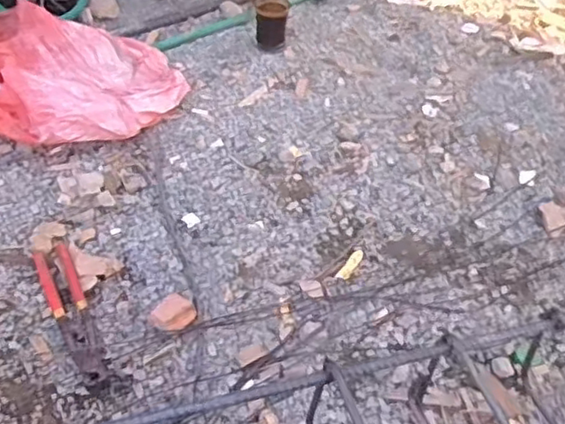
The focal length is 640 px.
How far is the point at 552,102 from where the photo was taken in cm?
124.9

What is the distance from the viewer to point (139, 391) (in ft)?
2.402

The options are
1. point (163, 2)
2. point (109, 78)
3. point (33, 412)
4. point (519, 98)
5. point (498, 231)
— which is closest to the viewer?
point (33, 412)

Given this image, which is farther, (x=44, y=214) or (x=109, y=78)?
(x=109, y=78)

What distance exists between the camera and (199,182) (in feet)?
3.233

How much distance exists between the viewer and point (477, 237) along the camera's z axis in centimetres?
96.5

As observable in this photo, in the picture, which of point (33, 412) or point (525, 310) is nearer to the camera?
point (33, 412)

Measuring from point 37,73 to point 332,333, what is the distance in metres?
0.653

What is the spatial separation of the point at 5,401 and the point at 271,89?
0.716m

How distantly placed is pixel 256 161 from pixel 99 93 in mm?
288

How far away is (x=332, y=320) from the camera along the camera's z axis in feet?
2.720

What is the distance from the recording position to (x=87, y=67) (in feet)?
3.577

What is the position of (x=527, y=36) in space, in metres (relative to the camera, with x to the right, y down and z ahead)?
(0.523, -0.378, 1.402)

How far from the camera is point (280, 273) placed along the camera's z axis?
0.876 meters

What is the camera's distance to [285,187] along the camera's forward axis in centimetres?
99.9

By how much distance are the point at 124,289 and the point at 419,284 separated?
0.393 m

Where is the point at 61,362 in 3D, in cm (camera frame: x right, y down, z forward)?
(-25.9, 17.7, 74.4)

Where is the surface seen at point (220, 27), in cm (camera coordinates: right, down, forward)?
(-13.1, -39.2, 133.5)

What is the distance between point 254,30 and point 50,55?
44.9 centimetres

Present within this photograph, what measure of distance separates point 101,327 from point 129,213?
198mm

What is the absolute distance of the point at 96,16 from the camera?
131.5 cm

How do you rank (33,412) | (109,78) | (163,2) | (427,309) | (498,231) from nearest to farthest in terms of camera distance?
1. (33,412)
2. (427,309)
3. (498,231)
4. (109,78)
5. (163,2)

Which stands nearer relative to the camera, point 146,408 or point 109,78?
point 146,408
